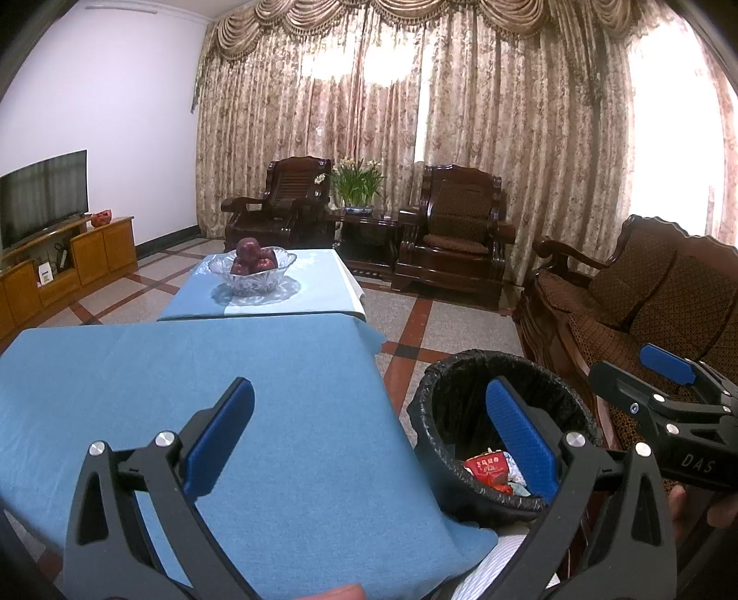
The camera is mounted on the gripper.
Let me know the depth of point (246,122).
Approximately 2678 millimeters.
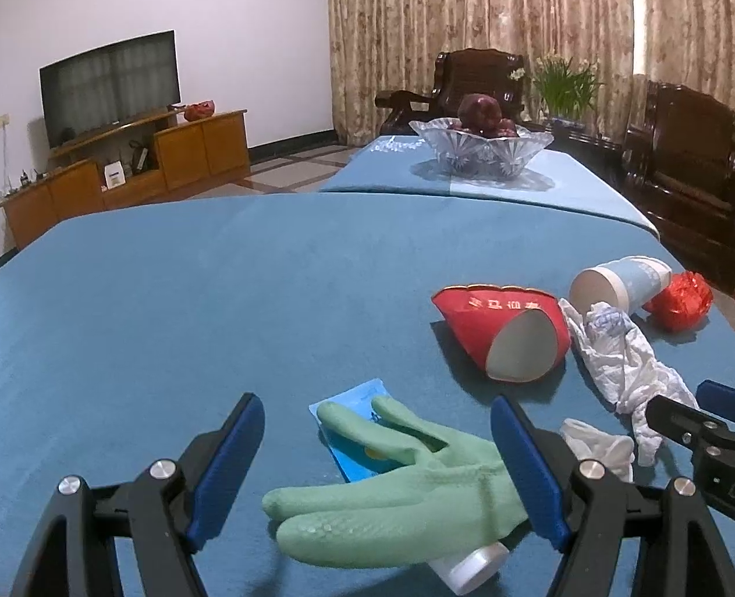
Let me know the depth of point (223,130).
Approximately 2527 millimeters.
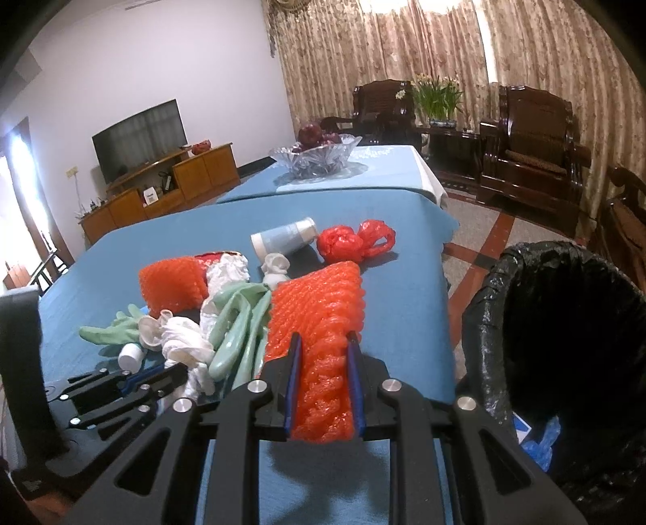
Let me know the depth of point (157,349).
Approximately 220 millimeters.
